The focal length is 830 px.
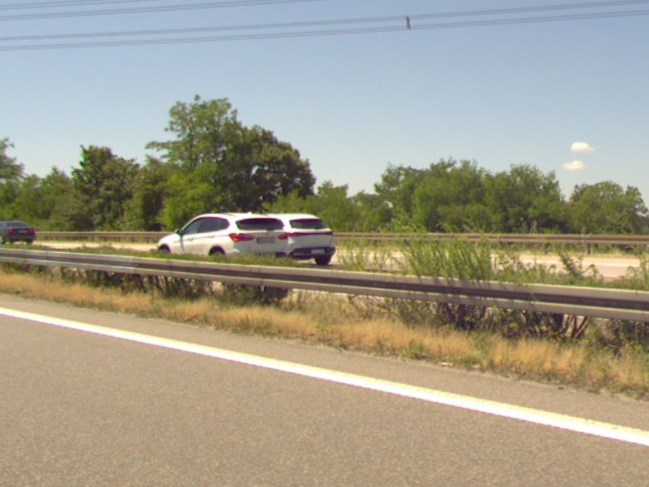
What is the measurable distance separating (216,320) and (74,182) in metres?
63.7

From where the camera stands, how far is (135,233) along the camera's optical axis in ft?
210

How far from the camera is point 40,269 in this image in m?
19.8

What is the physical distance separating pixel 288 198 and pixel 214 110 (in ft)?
25.1

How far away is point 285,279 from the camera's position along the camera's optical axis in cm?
1252

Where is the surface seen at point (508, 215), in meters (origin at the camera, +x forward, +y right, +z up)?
(35.33, 7.99, 1.17)

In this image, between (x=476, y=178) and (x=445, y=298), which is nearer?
(x=445, y=298)

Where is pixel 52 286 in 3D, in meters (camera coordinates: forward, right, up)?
(17.38, -5.11, -0.77)

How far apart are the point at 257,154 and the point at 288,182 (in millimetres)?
2846

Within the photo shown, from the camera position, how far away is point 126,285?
1785 centimetres

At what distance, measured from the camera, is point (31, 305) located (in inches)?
603

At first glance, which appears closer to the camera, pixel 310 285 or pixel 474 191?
pixel 310 285

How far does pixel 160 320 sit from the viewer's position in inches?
519

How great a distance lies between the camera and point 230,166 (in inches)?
2308

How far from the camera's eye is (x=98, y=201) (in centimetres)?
7059

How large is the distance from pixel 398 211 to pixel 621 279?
1263 inches

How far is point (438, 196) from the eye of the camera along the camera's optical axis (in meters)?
39.9

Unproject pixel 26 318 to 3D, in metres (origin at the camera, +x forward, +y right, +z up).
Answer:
(13.33, -4.26, -1.04)

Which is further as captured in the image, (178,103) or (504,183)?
(178,103)

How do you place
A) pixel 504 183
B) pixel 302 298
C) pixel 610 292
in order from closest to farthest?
pixel 610 292 → pixel 302 298 → pixel 504 183

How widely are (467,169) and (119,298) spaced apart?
84.9ft

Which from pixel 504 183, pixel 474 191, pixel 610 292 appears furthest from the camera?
pixel 474 191

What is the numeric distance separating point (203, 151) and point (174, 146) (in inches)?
210
